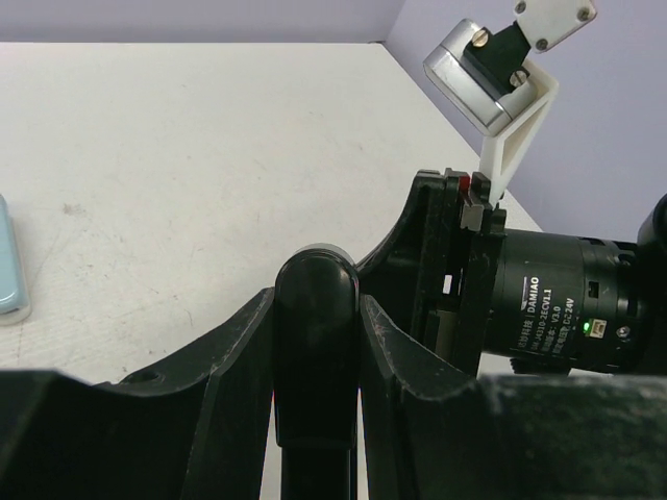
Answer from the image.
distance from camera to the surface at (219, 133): 0.52 meters
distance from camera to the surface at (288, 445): 0.14 meters
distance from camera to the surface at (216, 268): 0.42 meters
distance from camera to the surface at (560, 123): 0.64 meters
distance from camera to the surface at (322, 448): 0.14 meters
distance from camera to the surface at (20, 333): 0.32 meters
